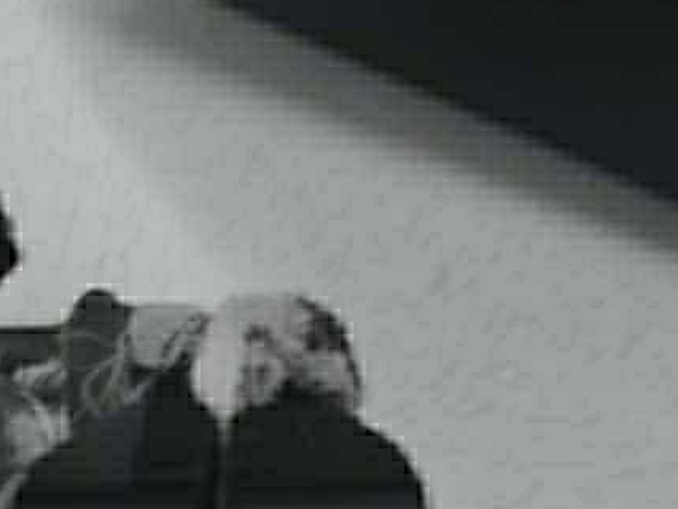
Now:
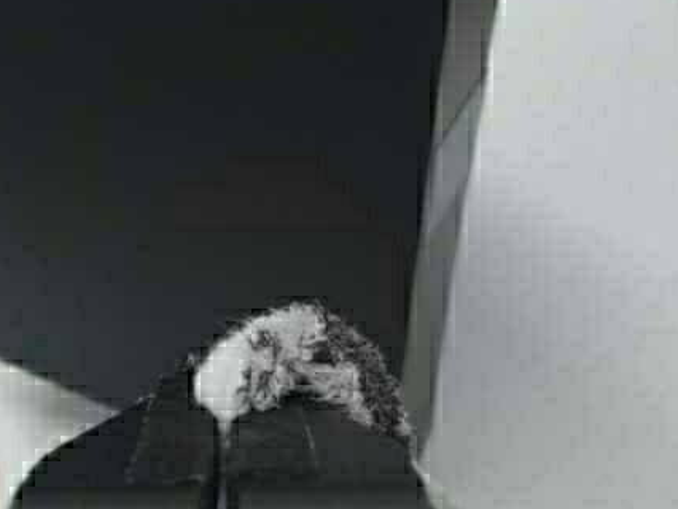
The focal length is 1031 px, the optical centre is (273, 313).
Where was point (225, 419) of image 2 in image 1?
moved
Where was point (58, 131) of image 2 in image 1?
out of view
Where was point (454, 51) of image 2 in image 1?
out of view
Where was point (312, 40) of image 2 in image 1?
out of view
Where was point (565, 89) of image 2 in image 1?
out of view
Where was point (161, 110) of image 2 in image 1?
out of view
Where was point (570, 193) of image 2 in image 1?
out of view
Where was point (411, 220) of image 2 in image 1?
out of view
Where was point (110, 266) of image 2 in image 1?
out of view
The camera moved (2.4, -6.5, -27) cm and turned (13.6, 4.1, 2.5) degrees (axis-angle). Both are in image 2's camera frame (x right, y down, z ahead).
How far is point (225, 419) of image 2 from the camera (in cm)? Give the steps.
Same point in image 1: it moved, so can't triangulate
Depth ≈ 13.1 cm
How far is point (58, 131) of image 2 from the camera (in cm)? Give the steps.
Same point in image 1: out of view, so can't triangulate
Depth ≈ 46.9 cm
